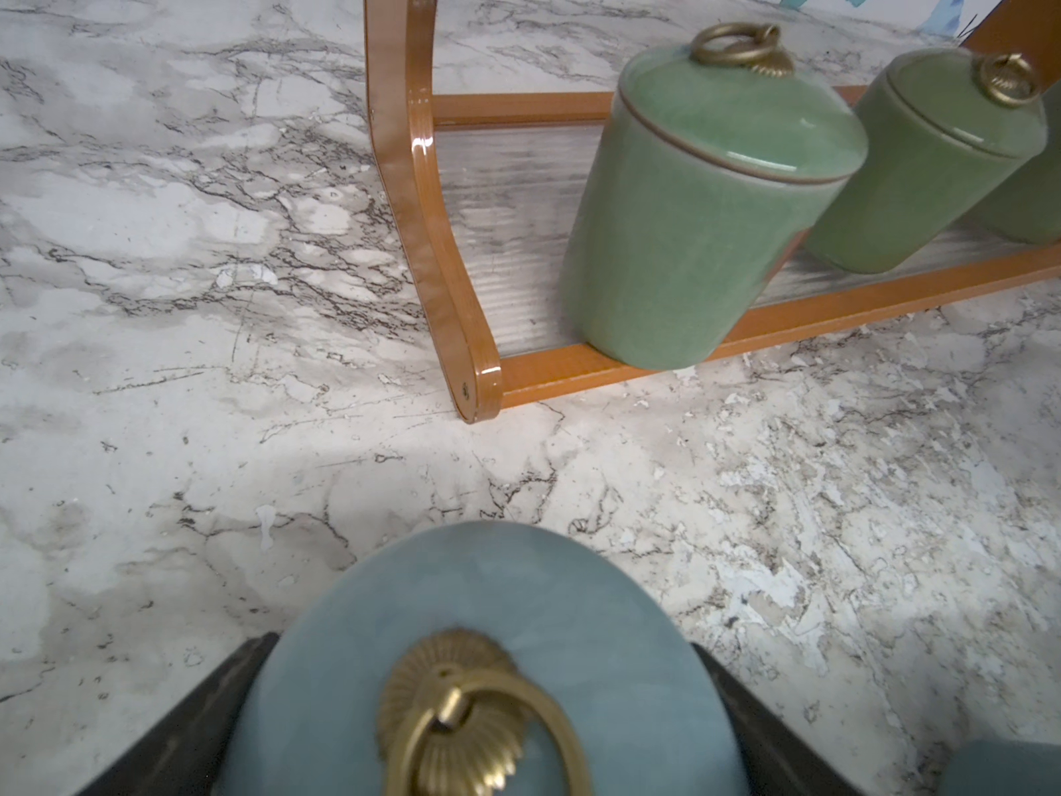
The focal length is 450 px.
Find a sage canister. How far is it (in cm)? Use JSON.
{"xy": [731, 150], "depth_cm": 11.9}
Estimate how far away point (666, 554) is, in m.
0.183
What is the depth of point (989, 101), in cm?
18.5
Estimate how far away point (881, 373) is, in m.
0.252
